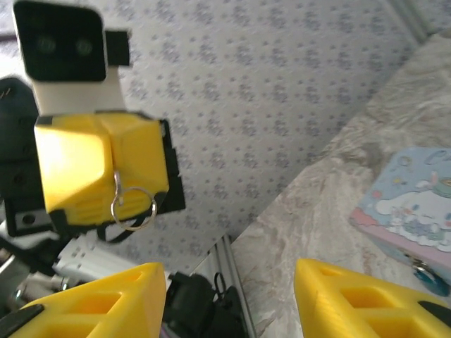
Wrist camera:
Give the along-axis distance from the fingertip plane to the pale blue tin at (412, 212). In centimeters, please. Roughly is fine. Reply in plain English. Counting only the direction the gripper points, the pale blue tin at (412, 212) is ahead of the jaw tips by 17cm.
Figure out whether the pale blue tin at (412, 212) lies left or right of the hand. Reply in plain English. Aligning the TCP with the pale blue tin at (412, 212) requires a shift to the right.
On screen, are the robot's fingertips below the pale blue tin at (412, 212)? Yes.
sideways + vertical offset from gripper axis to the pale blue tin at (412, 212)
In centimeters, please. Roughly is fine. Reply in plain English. The in-plane displacement from the gripper axis to the pale blue tin at (412, 212) amounts to 20cm to the right and 9cm down.
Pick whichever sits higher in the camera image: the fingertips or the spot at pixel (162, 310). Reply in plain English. The fingertips are higher in the camera image.
